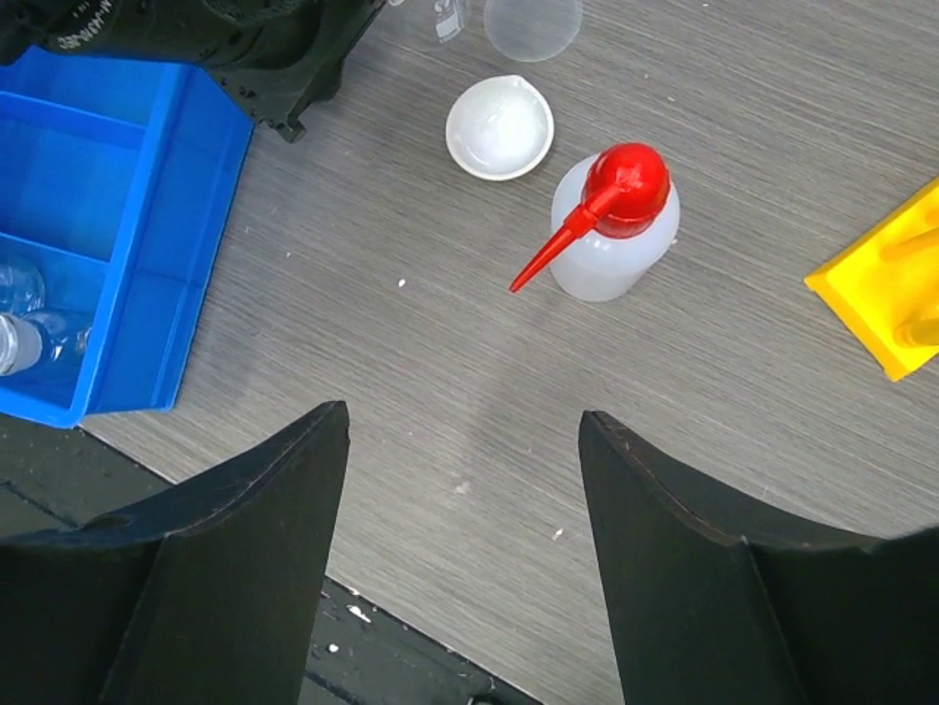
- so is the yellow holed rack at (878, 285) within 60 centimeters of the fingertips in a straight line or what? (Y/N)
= Y
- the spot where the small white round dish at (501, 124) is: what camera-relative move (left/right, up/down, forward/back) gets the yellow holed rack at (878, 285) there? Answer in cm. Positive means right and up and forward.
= [-21.4, +10.4, +3.1]
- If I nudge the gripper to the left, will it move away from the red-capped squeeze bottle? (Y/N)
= Y
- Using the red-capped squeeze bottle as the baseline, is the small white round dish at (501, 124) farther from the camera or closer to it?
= farther
